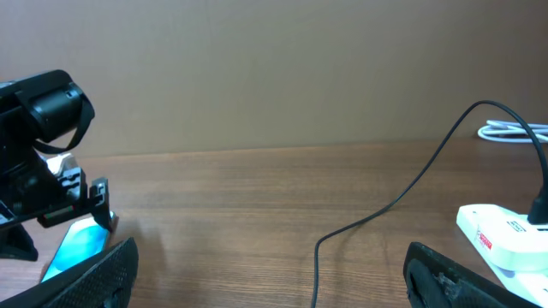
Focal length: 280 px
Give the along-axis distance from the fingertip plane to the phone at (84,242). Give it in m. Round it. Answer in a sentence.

Along the gripper's pointing direction, the phone at (84,242) lies ahead of the fingertips by 0.24 meters.

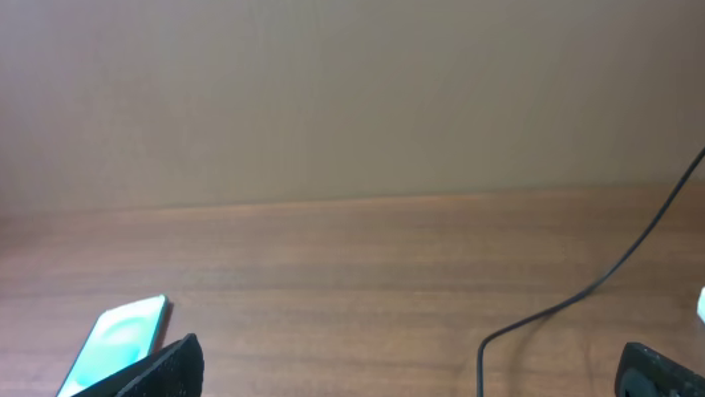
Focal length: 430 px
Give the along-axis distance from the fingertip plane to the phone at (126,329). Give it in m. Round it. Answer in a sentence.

Along the gripper's pointing direction, the phone at (126,329) lies ahead of the fingertips by 0.25 meters.

